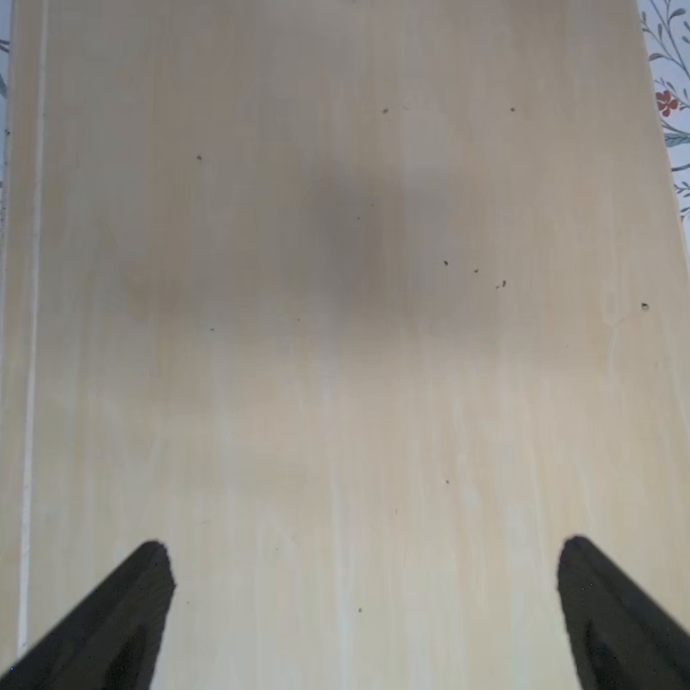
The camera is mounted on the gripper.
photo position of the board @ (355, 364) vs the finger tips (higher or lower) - Higher.
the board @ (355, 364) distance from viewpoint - 0.18 metres.
